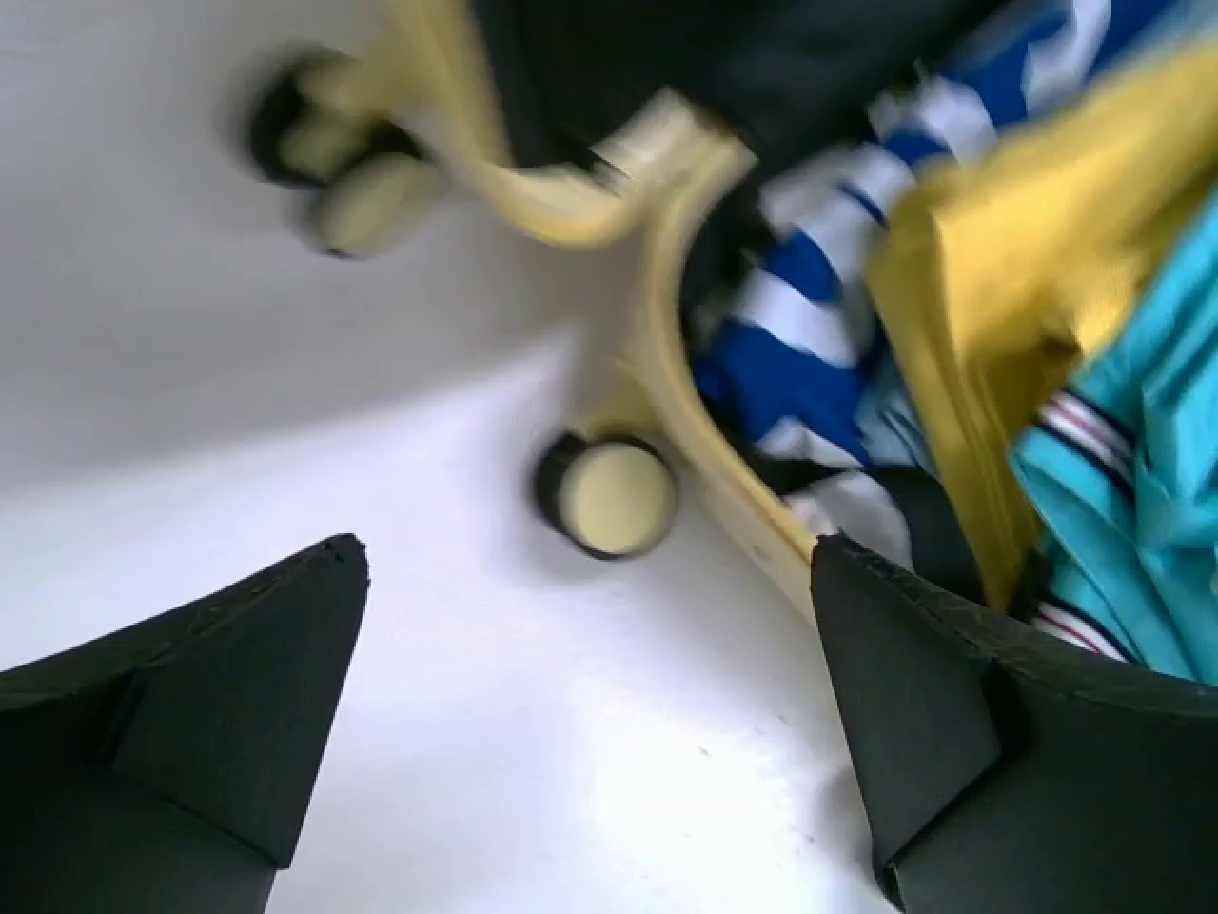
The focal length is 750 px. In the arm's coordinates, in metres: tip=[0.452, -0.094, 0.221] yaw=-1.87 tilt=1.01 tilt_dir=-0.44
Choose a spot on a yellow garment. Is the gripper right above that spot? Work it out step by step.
Yellow garment: pixel (1017, 258)
Where the gripper would land: (511, 548)
Error right in the picture ≈ 0.163 m
Error up in the picture ≈ 0.098 m
Picture right, in the arm's axes = (cos(yaw), sin(yaw)) = (cos(-1.87), sin(-1.87)) = (-0.295, -0.956)
Picture up, in the arm's axes = (-sin(yaw), cos(yaw)) = (0.956, -0.295)
Move = error right × picture right + error up × picture up = 0.163 × (-0.295, -0.956) + 0.098 × (0.956, -0.295) = (0.046, -0.185) m
New position = tip + move = (0.452, -0.094) + (0.046, -0.185) = (0.498, -0.279) m
Distance to move = √(0.046² + (-0.185)²) = 0.191 m
Lined up (within 0.02 m)? 0.191 ≥ 0.02, so no
